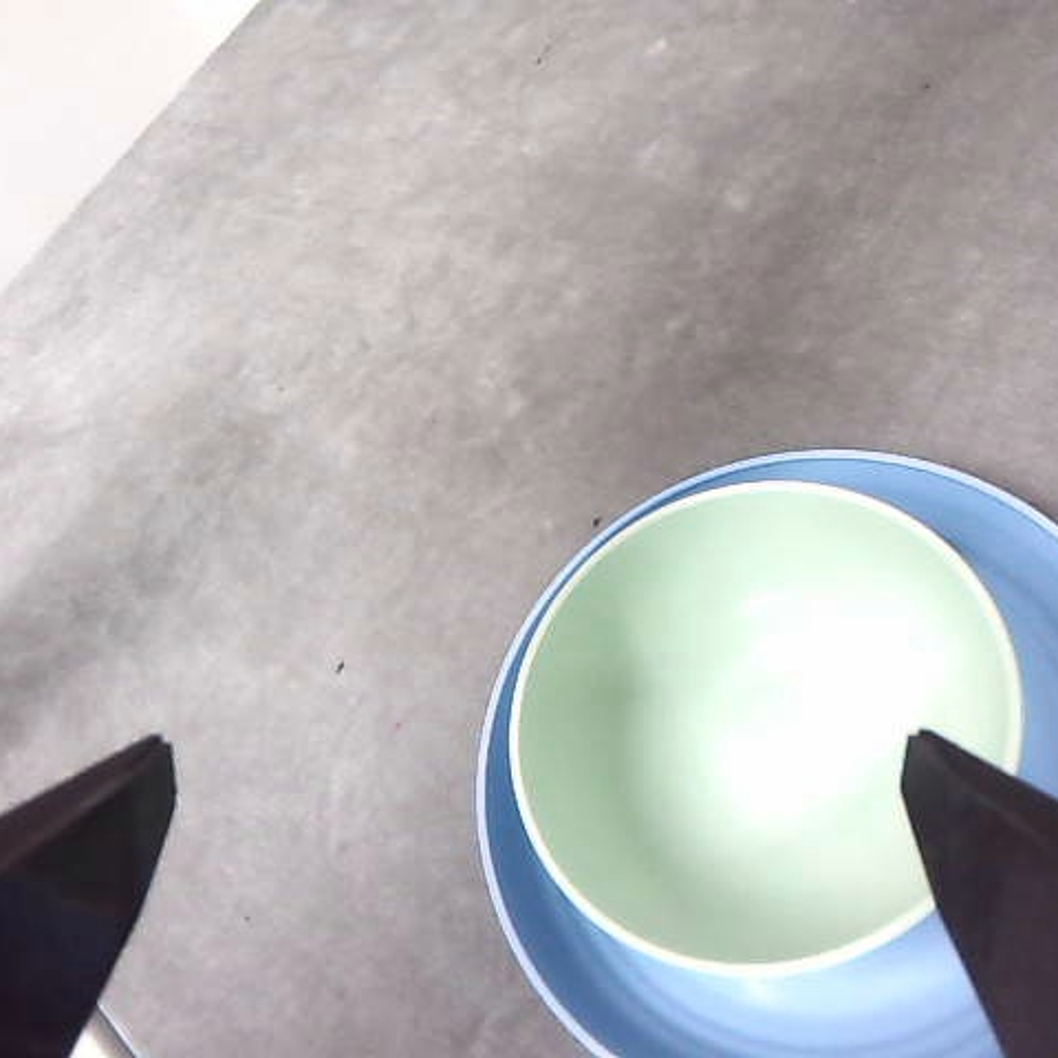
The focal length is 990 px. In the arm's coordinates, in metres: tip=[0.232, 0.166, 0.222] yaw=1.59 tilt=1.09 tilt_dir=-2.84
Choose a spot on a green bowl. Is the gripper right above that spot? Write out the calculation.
Green bowl: pixel (763, 717)
Where the gripper would land: (880, 1045)
Offset right in the image ≈ -0.016 m
Offset up in the image ≈ 0.094 m
Image right, in the arm's axes = (cos(yaw), sin(yaw)) = (cos(1.59), sin(1.59)) = (-0.019, 1.000)
Image up, in the arm's axes = (-sin(yaw), cos(yaw)) = (-1.000, -0.019)
Move = offset right · image right + offset up · image up = -0.016 · (-0.019, 1.000) + 0.094 · (-1.000, -0.019) = (-0.094, -0.018) m
New position = tip + move = (0.232, 0.166) + (-0.094, -0.018) = (0.138, 0.148) m
Length of the move = √((-0.094)² + (-0.018)²) = 0.096 m
Lined up (within 0.02 m)? 0.096 ≥ 0.02, so no
